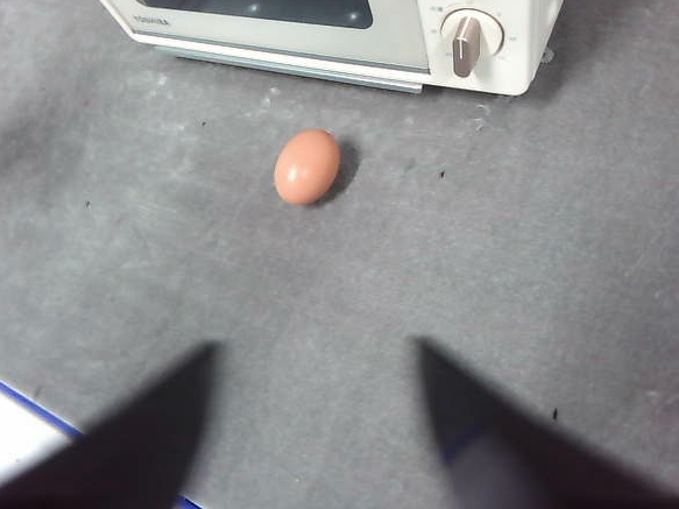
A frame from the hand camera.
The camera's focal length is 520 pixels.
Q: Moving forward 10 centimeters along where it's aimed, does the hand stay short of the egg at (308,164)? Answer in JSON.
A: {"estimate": true}
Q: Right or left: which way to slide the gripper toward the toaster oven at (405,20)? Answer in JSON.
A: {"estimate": "right"}
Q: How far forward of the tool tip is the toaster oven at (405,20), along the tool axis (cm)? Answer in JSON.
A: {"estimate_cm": 24.8}
